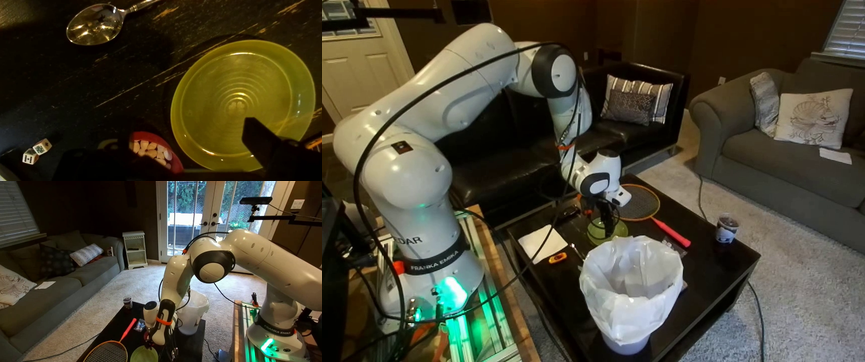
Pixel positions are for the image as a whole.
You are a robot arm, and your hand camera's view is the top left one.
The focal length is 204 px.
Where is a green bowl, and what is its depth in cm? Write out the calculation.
Location: (207, 91)
Edges: (181, 148), (302, 60)
Size in pixels = sqrt((302 - 181)^2 + (148 - 60)^2) = 150 px
Actual size ≈ 18.7 cm
Distance = focal length * actual size / size in pixels = 204 * 18.7 / 150 = 25.4 cm
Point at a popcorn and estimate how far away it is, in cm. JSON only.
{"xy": [151, 150], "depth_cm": 29.0}
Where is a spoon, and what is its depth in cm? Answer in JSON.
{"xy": [93, 25], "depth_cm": 24.1}
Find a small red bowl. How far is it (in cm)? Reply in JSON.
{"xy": [175, 164], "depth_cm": 28.5}
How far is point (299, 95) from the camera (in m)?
0.272
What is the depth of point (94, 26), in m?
0.242
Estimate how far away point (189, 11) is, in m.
0.245
